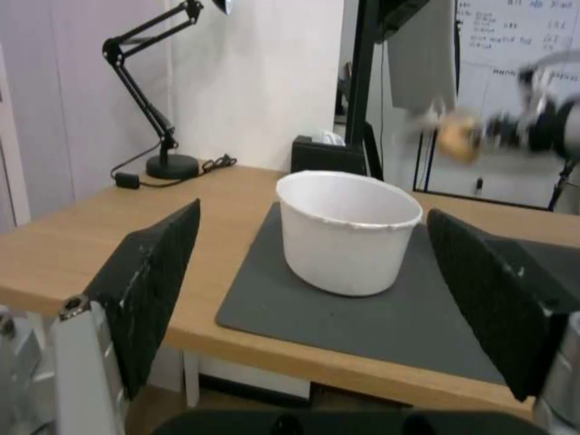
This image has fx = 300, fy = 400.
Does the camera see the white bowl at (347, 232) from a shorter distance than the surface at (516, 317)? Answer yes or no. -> no
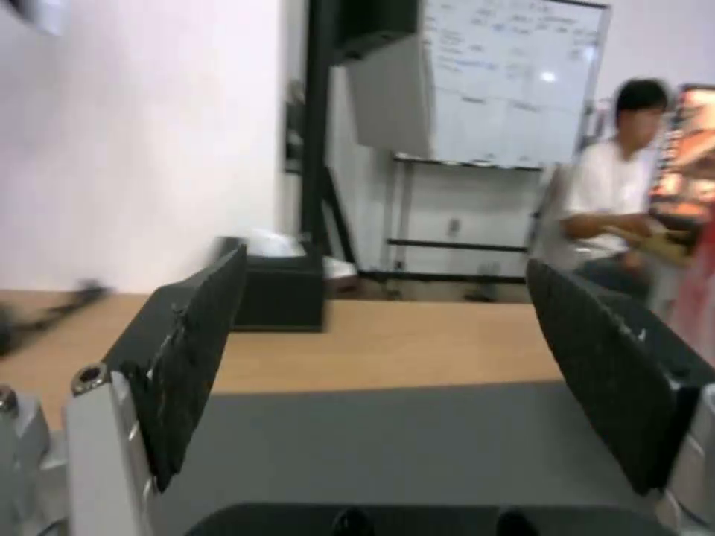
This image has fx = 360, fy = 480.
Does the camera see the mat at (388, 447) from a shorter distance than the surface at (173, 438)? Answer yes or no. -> no
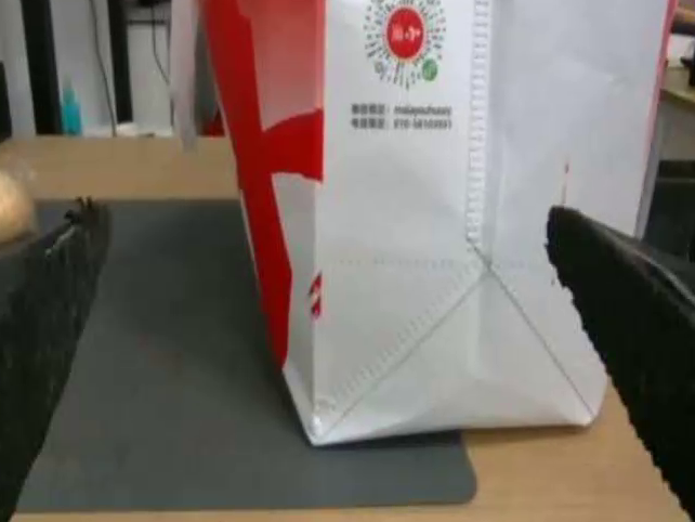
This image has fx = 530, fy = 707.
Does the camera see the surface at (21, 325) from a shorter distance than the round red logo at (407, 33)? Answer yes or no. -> yes
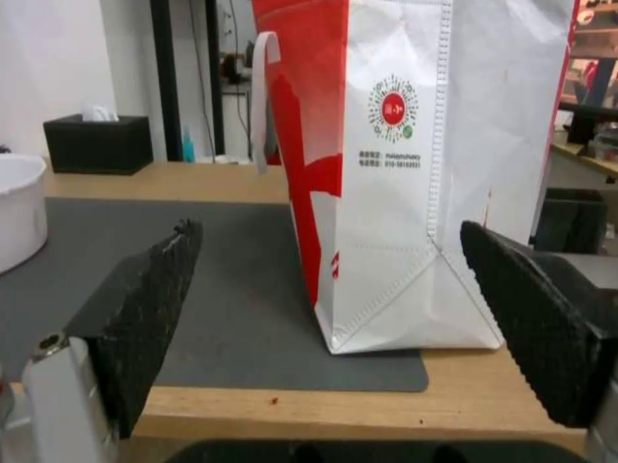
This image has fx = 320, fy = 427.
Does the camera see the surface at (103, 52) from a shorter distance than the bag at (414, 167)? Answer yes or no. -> no
